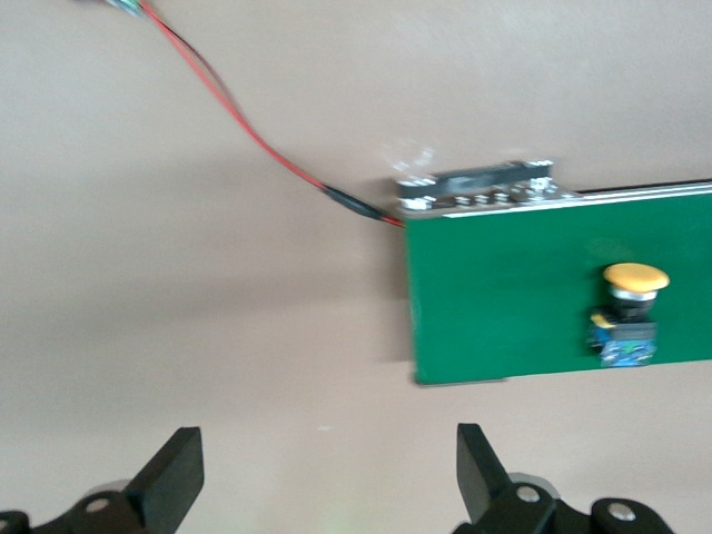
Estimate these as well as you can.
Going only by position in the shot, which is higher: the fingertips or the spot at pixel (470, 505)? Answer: the fingertips
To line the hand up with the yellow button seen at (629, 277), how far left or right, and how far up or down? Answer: 21.2 cm right, then 4.4 cm up
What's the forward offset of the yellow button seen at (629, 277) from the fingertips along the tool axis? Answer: 16.1 cm
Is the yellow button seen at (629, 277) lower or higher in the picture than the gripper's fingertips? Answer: higher
